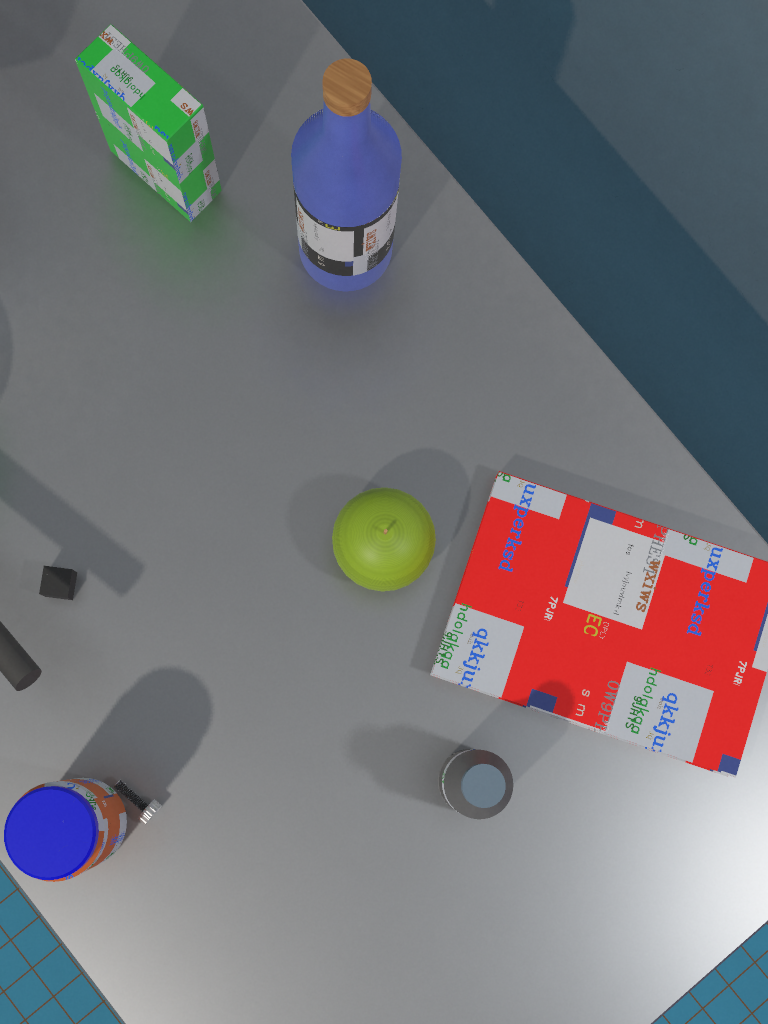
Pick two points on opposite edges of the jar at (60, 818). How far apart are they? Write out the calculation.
Real size ≈ 6.5 cm
Opposite edges: (43, 784), (86, 870)
Size in the image = √((86 − 43)² + (870 − 784)²) = 96 px
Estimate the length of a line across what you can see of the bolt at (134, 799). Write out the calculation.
Real size ≈ 3.7 cm
Opposite edges: (116, 784), (153, 815)
Size in the image = √((153 − 116)² + (815 − 784)²) = 48 px
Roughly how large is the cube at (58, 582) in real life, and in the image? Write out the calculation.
Real size ≈ 2.6 cm
Opposite edges: (41, 580), (74, 585)
Size in the image = √((74 − 41)² + (585 − 580)²) = 33 px
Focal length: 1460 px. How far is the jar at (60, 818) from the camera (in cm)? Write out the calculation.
Depth = focal length × real size / size in the image = 1460 × 6.5 / 96 = 98.9 cm
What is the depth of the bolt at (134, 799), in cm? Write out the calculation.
Depth = focal length × real size / size in the image = 1460 × 3.7 / 48 = 112.5 cm
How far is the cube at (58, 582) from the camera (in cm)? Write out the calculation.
Depth = focal length × real size / size in the image = 1460 × 2.6 / 33 = 115.0 cm
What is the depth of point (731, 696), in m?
1.12
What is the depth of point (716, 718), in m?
1.11
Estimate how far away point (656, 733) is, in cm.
111.0
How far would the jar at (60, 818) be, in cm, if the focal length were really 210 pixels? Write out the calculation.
Depth = focal length × real size / size in the image = 210 × 6.5 / 96 = 14.2 cm
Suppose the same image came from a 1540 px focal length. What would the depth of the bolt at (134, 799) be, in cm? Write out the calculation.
Depth = focal length × real size / size in the image = 1540 × 3.7 / 48 = 118.7 cm
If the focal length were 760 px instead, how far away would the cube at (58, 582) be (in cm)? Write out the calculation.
Depth = focal length × real size / size in the image = 760 × 2.6 / 33 = 59.9 cm
